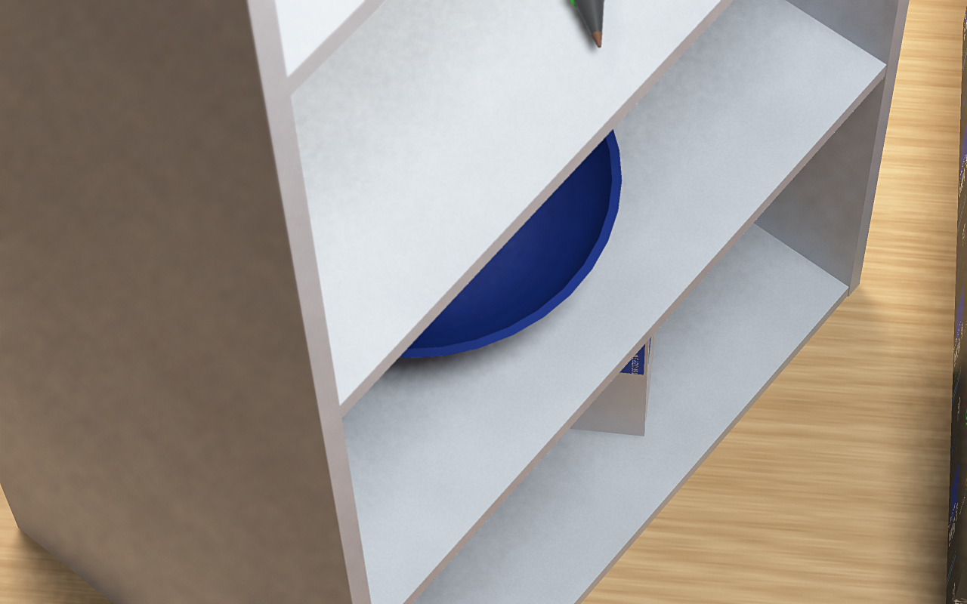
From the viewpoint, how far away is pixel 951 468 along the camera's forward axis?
1029mm

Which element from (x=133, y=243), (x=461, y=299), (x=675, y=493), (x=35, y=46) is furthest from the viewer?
(x=675, y=493)

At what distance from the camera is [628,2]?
30.38 inches

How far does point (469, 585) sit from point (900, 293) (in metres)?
0.198

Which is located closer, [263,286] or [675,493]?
[263,286]

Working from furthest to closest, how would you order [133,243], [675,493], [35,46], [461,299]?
[675,493]
[461,299]
[133,243]
[35,46]

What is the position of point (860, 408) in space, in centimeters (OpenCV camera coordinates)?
(13.6, 3.9, 104.9)

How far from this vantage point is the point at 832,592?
1.014 m

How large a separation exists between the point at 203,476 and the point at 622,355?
0.472ft

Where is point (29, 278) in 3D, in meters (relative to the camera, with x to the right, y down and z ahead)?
(-0.124, -0.007, 0.792)

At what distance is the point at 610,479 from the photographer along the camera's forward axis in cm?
103.0

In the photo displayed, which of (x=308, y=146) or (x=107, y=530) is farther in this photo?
(x=107, y=530)

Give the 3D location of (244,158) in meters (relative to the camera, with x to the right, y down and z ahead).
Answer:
(-0.051, -0.031, 0.614)

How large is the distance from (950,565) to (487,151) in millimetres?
329

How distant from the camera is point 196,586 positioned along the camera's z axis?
3.016ft

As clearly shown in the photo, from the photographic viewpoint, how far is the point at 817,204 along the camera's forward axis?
1036 mm

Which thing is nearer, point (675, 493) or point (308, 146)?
point (308, 146)

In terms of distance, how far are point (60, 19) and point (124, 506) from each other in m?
0.306

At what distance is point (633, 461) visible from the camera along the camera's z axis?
3.390 feet

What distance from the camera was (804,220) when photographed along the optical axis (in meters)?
1.050

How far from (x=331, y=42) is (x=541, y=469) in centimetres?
45.7

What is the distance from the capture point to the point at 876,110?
0.961 meters

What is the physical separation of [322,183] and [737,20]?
242mm
